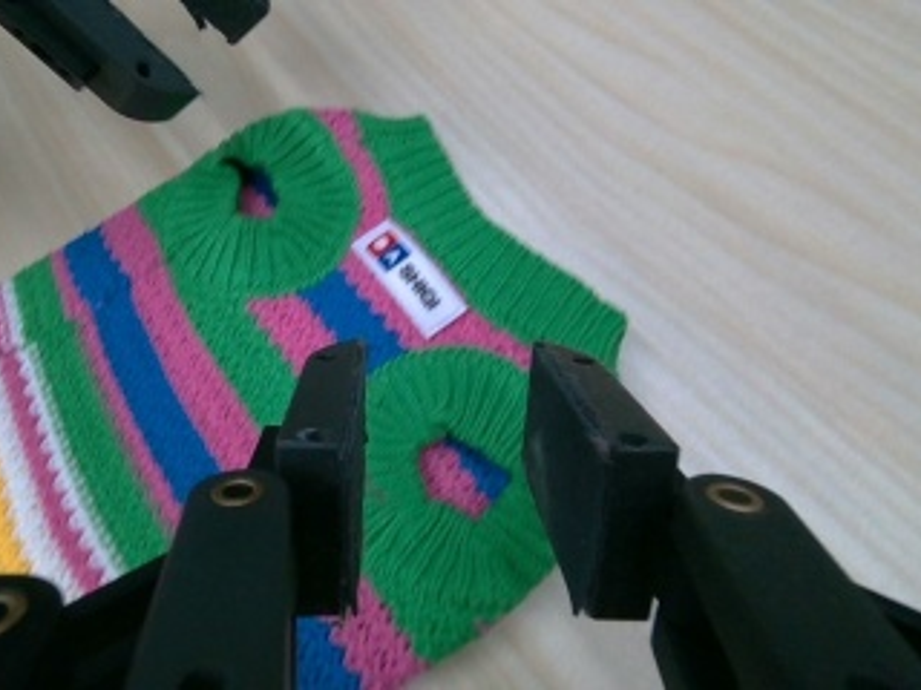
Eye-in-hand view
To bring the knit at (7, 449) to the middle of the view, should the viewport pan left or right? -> left
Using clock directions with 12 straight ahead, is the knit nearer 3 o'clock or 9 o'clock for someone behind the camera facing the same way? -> 9 o'clock
